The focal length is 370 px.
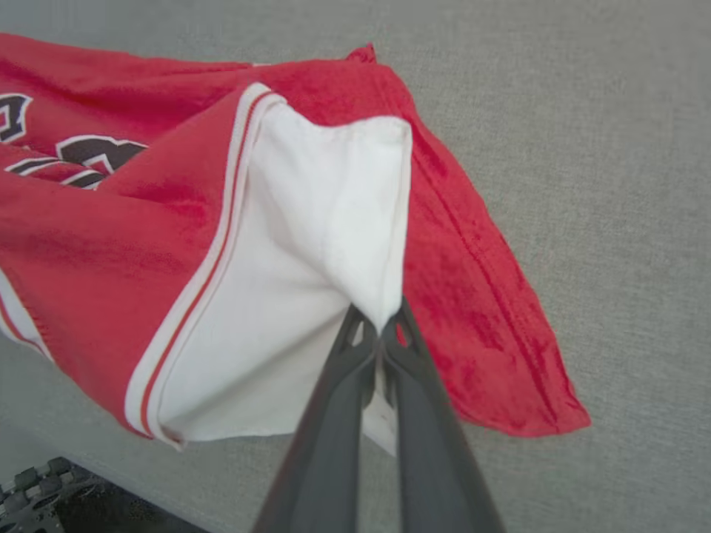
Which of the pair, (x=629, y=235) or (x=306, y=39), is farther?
(x=306, y=39)

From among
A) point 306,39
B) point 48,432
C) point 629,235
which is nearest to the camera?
point 629,235

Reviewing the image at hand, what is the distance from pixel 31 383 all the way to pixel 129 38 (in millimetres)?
296

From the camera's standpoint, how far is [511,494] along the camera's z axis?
0.173 m

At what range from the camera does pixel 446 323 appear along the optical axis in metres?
0.188

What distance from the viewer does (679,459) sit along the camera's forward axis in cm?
16.2

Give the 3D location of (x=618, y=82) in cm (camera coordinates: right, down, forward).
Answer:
(17.4, -12.2, 22.9)

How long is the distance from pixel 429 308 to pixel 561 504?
112mm

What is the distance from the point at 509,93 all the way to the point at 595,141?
6.2 cm

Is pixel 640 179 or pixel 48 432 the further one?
pixel 48 432

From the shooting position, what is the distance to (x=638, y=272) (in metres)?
0.187

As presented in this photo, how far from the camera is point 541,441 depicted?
175 mm

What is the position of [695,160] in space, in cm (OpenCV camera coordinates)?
(20.2, -6.3, 20.3)

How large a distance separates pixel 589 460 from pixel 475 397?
62 mm

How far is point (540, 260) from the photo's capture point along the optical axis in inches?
7.77

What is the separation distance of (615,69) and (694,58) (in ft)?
0.187

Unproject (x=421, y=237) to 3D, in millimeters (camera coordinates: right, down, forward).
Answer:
(37, -16, 199)

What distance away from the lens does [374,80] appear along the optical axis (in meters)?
0.236

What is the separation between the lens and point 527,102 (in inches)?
9.14

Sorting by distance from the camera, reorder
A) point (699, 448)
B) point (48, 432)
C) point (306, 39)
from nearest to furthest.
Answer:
point (699, 448)
point (48, 432)
point (306, 39)

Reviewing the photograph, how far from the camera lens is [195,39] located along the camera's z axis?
1.002 ft

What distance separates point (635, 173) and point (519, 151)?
67 millimetres
